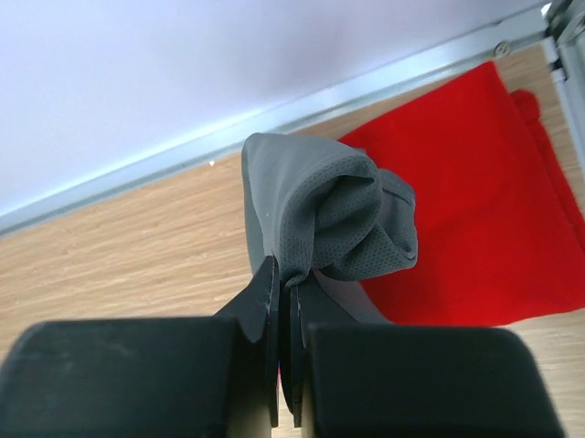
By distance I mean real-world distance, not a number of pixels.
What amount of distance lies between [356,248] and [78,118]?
29.5 cm

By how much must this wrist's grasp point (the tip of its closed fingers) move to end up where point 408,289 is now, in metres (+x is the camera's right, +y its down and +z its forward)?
(0.101, 0.043, 0.159)

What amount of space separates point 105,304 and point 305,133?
0.343 meters

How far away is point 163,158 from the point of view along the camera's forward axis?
0.430m

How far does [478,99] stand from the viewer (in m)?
0.294

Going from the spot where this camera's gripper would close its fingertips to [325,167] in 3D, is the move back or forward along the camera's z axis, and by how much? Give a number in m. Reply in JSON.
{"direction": "back", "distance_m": 0.032}

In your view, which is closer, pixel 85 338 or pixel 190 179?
pixel 85 338

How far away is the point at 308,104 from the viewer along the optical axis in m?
0.370

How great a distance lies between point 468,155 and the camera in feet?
0.980

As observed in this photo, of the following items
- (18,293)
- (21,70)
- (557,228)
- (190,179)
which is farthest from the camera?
(18,293)

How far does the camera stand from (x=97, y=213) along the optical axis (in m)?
0.474

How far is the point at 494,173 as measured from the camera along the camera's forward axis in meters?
0.292

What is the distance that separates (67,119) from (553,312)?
43.7cm

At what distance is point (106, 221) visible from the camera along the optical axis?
46.7 cm

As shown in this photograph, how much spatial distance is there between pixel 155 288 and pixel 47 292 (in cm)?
19.9

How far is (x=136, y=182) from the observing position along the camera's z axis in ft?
1.487

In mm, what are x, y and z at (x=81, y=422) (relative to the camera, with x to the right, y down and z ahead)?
(-17, 17, 29)

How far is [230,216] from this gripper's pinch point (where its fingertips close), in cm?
26.1

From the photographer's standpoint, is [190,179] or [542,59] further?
[190,179]

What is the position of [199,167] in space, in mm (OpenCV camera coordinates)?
(-109, -60, 416)

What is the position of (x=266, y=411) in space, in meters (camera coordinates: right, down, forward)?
(-0.005, 0.038, 0.070)

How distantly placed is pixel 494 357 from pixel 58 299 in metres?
0.594

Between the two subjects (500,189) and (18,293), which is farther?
(18,293)

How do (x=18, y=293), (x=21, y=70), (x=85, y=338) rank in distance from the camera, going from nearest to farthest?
(x=85, y=338) → (x=21, y=70) → (x=18, y=293)

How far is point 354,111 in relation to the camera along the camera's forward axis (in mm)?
351

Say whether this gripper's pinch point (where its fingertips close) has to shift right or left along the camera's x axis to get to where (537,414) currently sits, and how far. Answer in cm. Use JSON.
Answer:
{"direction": "right", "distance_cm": 2.3}

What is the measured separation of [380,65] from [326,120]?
2.85 inches
